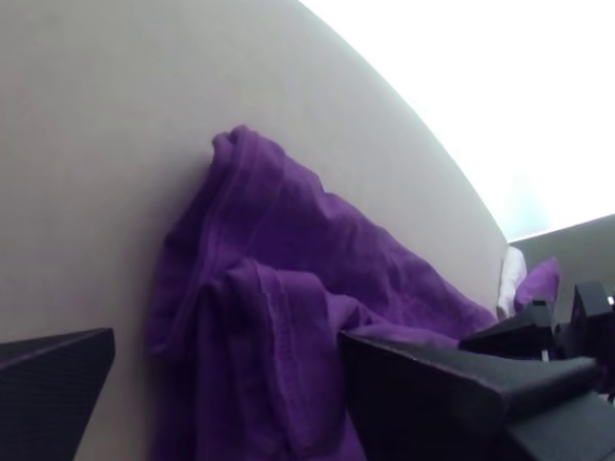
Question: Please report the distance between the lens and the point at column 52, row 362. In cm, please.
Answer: 5.8 cm

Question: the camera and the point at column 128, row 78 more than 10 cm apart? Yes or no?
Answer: Yes

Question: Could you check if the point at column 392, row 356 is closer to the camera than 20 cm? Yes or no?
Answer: Yes

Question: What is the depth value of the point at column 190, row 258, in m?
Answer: 0.128 m

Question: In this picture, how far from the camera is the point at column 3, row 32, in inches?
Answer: 3.9 in

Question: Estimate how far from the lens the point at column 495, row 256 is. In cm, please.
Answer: 66.7 cm

